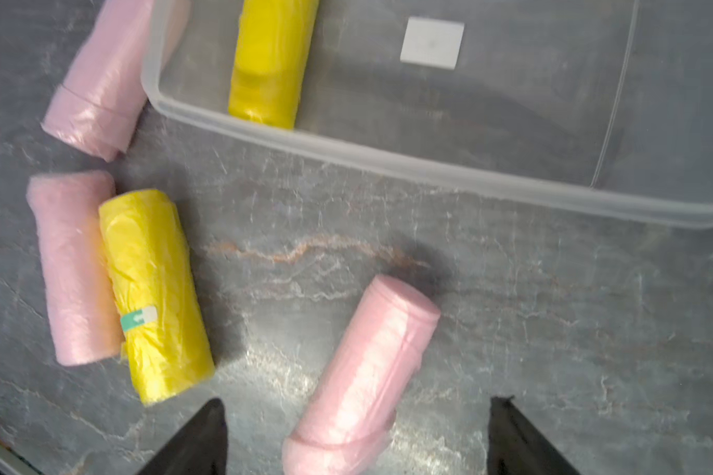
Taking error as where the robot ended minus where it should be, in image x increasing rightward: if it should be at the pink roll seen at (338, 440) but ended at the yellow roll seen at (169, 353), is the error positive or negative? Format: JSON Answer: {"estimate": "negative"}
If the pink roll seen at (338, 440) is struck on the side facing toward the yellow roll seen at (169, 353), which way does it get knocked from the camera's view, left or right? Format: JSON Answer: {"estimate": "right"}
